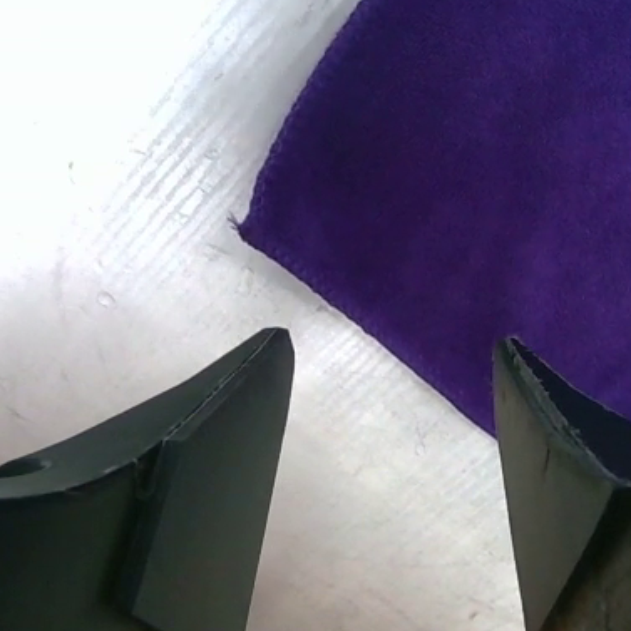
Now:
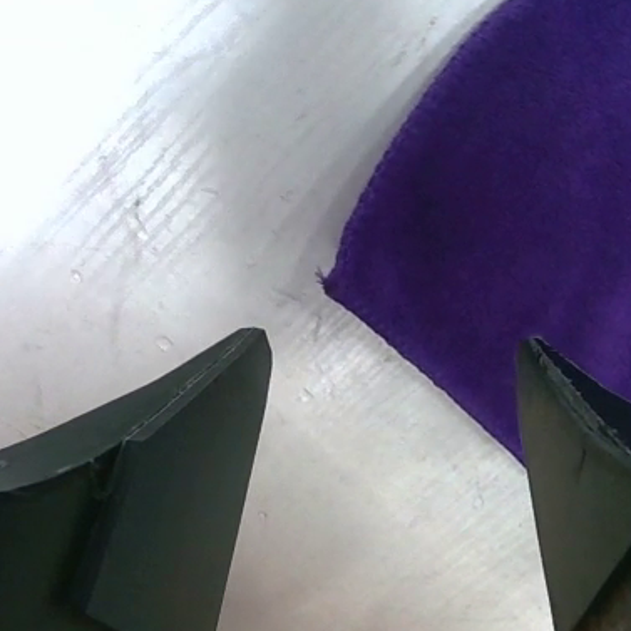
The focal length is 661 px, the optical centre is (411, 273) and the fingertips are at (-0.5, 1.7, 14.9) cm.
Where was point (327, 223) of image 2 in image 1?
[243, 174]
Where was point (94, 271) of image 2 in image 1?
[36, 232]
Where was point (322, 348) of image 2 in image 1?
[257, 301]
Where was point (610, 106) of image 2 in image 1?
[510, 56]
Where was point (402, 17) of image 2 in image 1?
out of view
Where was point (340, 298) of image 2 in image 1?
[259, 246]
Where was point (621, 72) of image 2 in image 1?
[519, 23]
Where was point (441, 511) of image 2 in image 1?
[384, 458]
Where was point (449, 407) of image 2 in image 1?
[381, 354]
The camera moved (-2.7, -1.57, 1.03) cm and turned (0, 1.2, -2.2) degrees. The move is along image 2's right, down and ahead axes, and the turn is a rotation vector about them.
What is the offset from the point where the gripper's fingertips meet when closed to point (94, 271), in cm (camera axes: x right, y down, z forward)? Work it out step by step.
Match in image 1: (36, 232)
Lens distortion: small
Without the rotation = (36, 232) rotated by (0, -1.2, 2.2) degrees = (19, 217)
Shift in x = 19 - 94 = -75 px
Pixels from centre = 19 - 411 = -392 px
Depth = (focal length * move right - pixels from centre * move ahead) / shift = (661 * (-2.7) - (-392) * 1.03) / (-75) = (-1784.7 - (-403.76)) / (-75) = -1380.94 / (-75) = 18.4 cm
Right of the camera = (x - centre x) * depth / focal length = (94 - 411) * 18.4 / 661 = -8.8 cm
Down from the camera = (y - centre y) * depth / focal length = (271 - 273) * 18.4 / 661 = -0.1 cm
Offset = (right, down, depth) - fingertips = (-8.8, -0.1, 18.4) - (-0.5, 1.7, 14.9) = (-8.3, -1.8, 3.5) cm
If I closed now, would that point be between the fingertips? no
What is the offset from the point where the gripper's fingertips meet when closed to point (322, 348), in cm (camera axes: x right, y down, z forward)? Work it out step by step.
Match in image 1: (257, 301)
Lens distortion: small
Without the rotation = (257, 301) rotated by (0, -1.2, 2.2) degrees = (241, 295)
Shift in x = 241 - 322 = -81 px
Pixels from centre = 241 - 411 = -170 px
Depth = (focal length * move right - pixels from centre * move ahead) / shift = (661 * (-2.7) - (-170) * 1.03) / (-81) = (-1784.7 - (-175.1)) / (-81) = -1609.6 / (-81) = 19.9 cm
Right of the camera = (x - centre x) * depth / focal length = (322 - 411) * 19.9 / 661 = -2.7 cm
Down from the camera = (y - centre y) * depth / focal length = (348 - 273) * 19.9 / 661 = 2.3 cm
Offset = (right, down, depth) - fingertips = (-2.7, 2.3, 19.9) - (-0.5, 1.7, 14.9) = (-2.2, 0.6, 5.0) cm
If I closed now, would that point be between the fingertips? no
